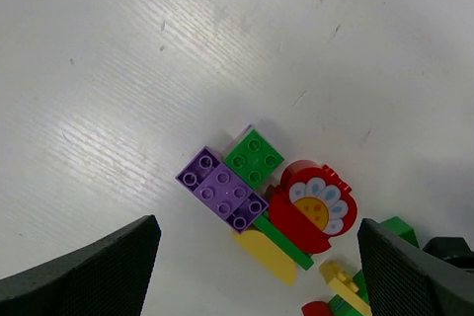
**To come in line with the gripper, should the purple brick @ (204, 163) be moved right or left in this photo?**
right

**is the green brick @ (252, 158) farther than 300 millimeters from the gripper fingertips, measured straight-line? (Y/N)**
N

